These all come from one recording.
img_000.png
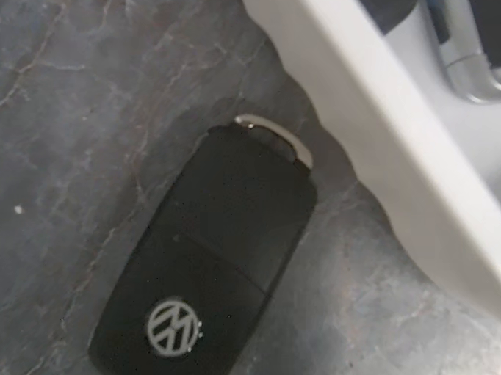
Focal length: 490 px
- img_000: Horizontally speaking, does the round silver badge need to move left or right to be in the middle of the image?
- Right
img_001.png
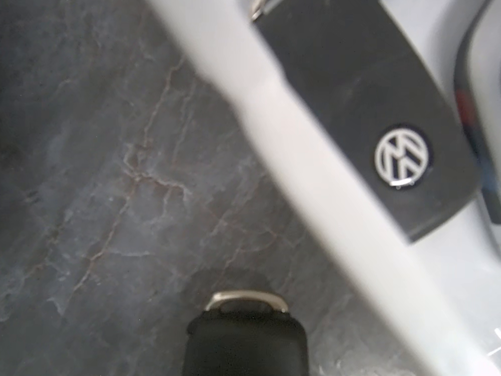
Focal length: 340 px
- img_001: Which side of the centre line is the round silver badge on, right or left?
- Right
